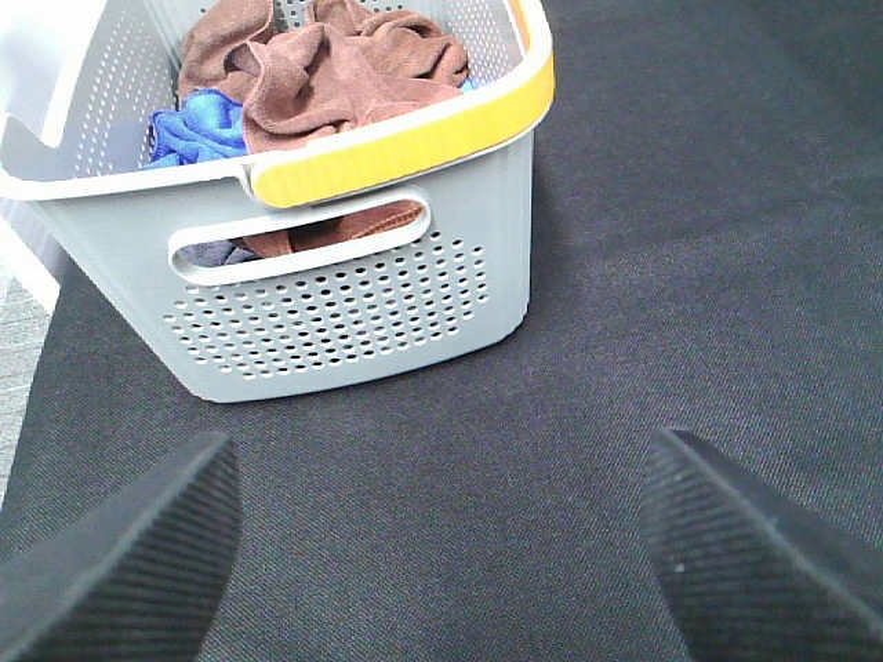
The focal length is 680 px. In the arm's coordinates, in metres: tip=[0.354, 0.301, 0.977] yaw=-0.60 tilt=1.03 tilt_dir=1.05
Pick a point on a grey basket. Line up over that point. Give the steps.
Grey basket: at (359, 297)
Going straight down, the gripper lands: below the picture
Offset right in the picture: about -0.060 m
Offset up in the picture: about 0.176 m
Picture right, in the arm's axes = (cos(yaw), sin(yaw)) = (cos(-0.60), sin(-0.60)) = (0.825, -0.565)
Picture up, in the arm's axes = (-sin(yaw), cos(yaw)) = (0.565, 0.825)
Move = offset right * picture right + offset up * picture up = -0.060 * (0.825, -0.565) + 0.176 * (0.565, 0.825) = (0.050, 0.179) m
Target = tip + move = (0.354, 0.301) + (0.050, 0.179) = (0.404, 0.480) m
Distance to move = sqrt(0.050^2 + 0.179^2) = 0.186 m
Lined up before moving (within 0.02 m)? 0.186 >= 0.02, so no
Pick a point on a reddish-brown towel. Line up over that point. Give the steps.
Reddish-brown towel: at (331, 69)
Going straight down, the gripper lands: below the picture
Offset right in the picture: about -0.097 m
Offset up in the picture: about 0.400 m
Picture right, in the arm's axes = (cos(yaw), sin(yaw)) = (cos(-0.60), sin(-0.60)) = (0.825, -0.565)
Picture up, in the arm's axes = (-sin(yaw), cos(yaw)) = (0.565, 0.825)
Move = offset right * picture right + offset up * picture up = -0.097 * (0.825, -0.565) + 0.400 * (0.565, 0.825) = (0.146, 0.385) m
Target = tip + move = (0.354, 0.301) + (0.146, 0.385) = (0.500, 0.686) m
Distance to move = sqrt(0.146^2 + 0.385^2) = 0.412 m
Lined up before moving (within 0.02 m)? 0.412 >= 0.02, so no
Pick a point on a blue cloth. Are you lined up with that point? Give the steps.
Blue cloth: at (193, 130)
Going straight down, the gripper lands: below the picture
Offset right in the picture: about -0.191 m
Offset up in the picture: about 0.345 m
Picture right, in the arm's axes = (cos(yaw), sin(yaw)) = (cos(-0.60), sin(-0.60)) = (0.825, -0.565)
Picture up, in the arm's axes = (-sin(yaw), cos(yaw)) = (0.565, 0.825)
Move = offset right * picture right + offset up * picture up = -0.191 * (0.825, -0.565) + 0.345 * (0.565, 0.825) = (0.037, 0.393) m
Target = tip + move = (0.354, 0.301) + (0.037, 0.393) = (0.391, 0.694) m
Distance to move = sqrt(0.037^2 + 0.393^2) = 0.395 m
Lined up (within 0.02 m)? 0.395 >= 0.02, so no
